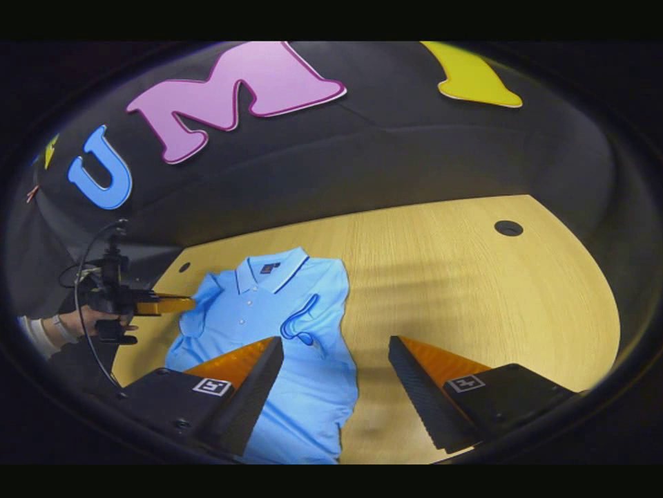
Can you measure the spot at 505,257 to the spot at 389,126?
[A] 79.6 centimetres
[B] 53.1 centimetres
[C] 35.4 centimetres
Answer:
[C] 35.4 centimetres
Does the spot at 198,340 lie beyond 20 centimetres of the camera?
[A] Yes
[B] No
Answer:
[A] Yes
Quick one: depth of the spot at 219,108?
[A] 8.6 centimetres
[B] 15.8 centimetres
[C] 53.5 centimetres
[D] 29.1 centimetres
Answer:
[D] 29.1 centimetres
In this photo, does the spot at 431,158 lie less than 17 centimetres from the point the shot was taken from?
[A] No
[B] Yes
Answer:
[A] No
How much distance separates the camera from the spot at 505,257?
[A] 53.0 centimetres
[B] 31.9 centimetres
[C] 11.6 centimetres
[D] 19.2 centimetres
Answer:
[B] 31.9 centimetres
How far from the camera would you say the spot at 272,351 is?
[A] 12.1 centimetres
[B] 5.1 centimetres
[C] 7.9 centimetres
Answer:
[A] 12.1 centimetres
